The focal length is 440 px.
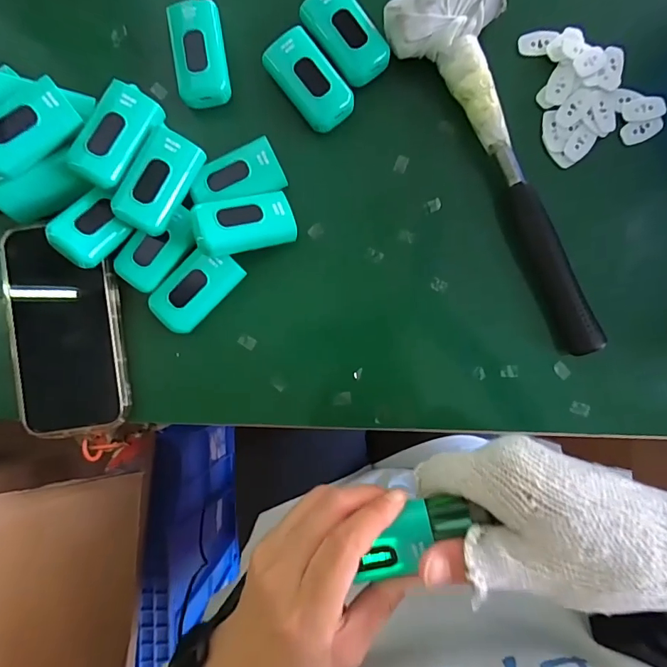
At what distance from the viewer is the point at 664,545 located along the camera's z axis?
0.632 feet

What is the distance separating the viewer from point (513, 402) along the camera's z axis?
12.62 inches

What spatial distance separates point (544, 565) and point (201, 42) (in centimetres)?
37.4

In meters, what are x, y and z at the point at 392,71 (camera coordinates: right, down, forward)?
(0.043, -0.190, 0.321)

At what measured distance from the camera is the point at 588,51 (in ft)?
1.044

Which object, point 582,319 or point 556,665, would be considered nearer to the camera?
point 556,665

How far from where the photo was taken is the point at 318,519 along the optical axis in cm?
22.1

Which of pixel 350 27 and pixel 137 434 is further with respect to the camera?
pixel 137 434

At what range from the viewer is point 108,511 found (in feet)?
1.282

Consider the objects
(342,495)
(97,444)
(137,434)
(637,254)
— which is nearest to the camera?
(342,495)

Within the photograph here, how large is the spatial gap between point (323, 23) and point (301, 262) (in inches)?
6.50

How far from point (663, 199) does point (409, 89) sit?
13.42 inches

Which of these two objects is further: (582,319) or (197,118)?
(197,118)

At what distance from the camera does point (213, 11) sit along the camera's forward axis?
0.314 m

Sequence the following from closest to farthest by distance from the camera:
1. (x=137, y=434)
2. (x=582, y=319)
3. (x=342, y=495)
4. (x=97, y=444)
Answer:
(x=342, y=495) < (x=582, y=319) < (x=97, y=444) < (x=137, y=434)

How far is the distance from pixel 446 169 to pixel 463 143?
2.2 centimetres

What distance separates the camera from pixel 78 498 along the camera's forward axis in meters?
0.368

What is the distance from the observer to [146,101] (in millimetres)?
290

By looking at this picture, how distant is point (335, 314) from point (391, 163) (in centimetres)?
11.9

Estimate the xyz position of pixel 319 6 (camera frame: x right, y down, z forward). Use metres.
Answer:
(-0.010, -0.229, 0.309)

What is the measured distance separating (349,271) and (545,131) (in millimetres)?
175

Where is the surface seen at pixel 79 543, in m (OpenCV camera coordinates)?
(-0.212, 0.176, 0.370)

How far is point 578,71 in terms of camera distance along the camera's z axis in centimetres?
31.5
